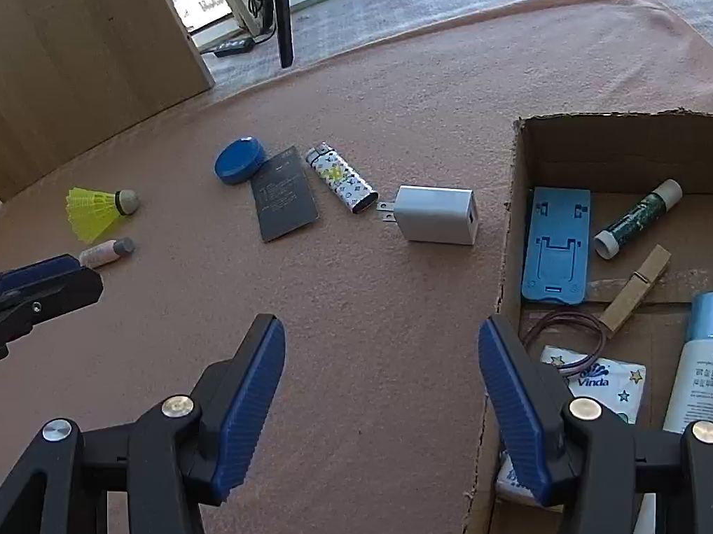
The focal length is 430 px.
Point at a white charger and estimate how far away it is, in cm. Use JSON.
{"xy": [426, 214], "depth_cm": 25.8}
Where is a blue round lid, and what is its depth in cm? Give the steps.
Position in the image: (243, 157)
Endpoints: (220, 180), (259, 141)
Apparent span = √((259 - 220)² + (180 - 141)²) = 55 px
Real span ≈ 5.0 cm
Depth = focal length × real span / apparent span = 430 × 5.0 / 55 = 39.1 cm
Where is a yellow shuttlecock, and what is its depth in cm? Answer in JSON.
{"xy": [91, 211], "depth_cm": 38.7}
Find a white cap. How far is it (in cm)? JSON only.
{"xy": [671, 192], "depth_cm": 22.2}
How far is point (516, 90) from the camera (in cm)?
34.2
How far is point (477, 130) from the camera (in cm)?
32.8
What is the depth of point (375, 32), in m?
0.472
